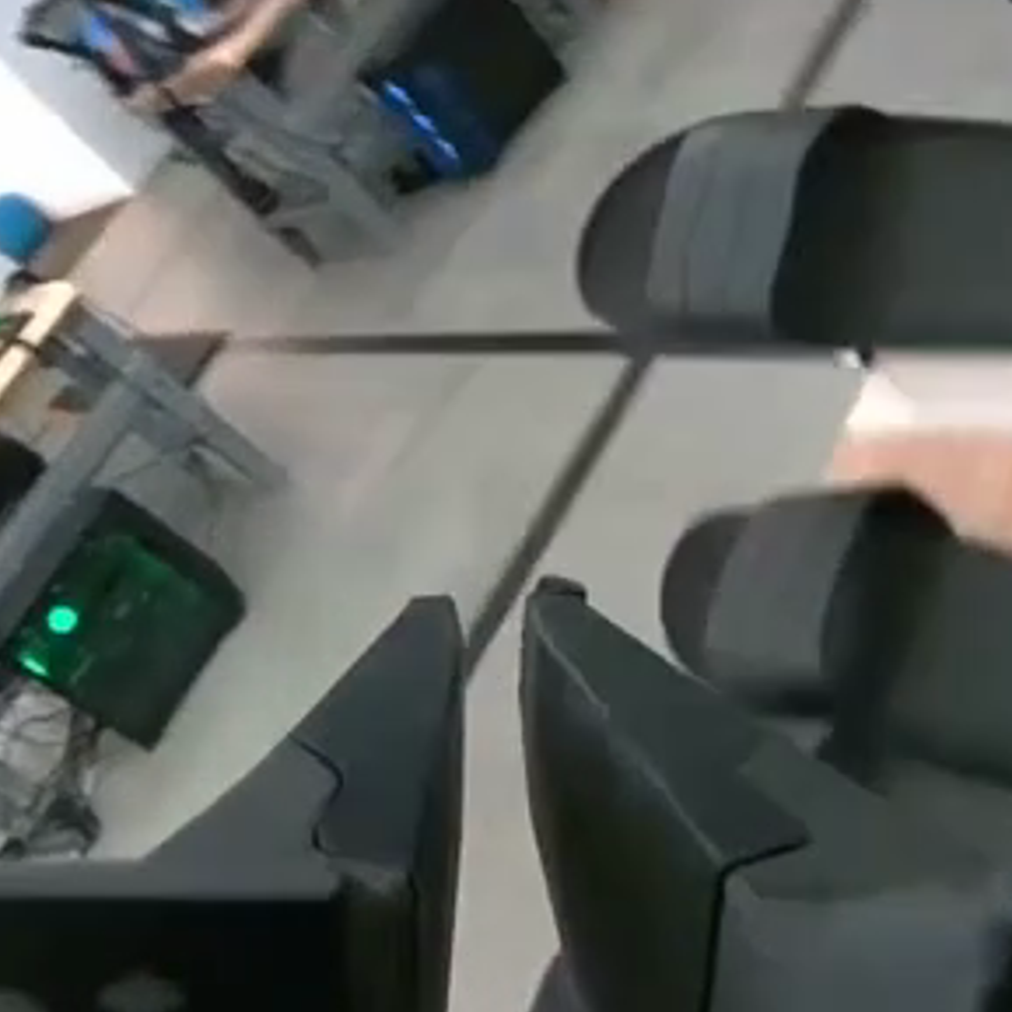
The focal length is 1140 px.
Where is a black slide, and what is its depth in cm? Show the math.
Position in the image: (863, 229)
Edges: (912, 349), (915, 121)
Size in pixels = sqrt((915 - 912)^2 + (349 - 121)^2) = 228 px
Actual size ≈ 9.0 cm
Depth = focal length * actual size / size in pixels = 1140 * 9.0 / 228 = 45.0 cm
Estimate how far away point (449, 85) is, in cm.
351.5
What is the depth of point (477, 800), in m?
2.026
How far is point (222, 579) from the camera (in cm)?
303.3
